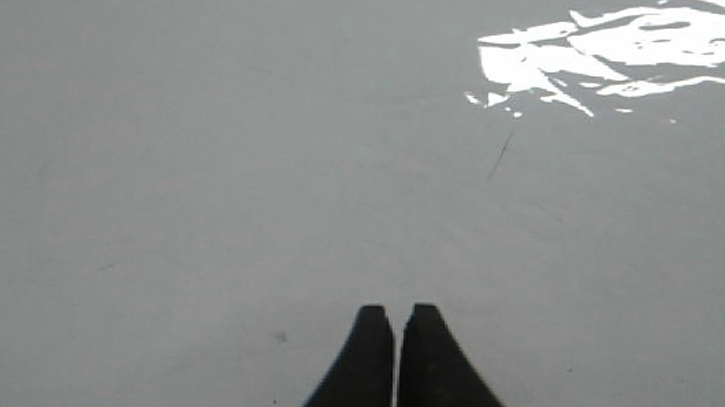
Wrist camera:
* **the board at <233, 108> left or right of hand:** left
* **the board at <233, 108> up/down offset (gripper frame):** up by 0.9 cm
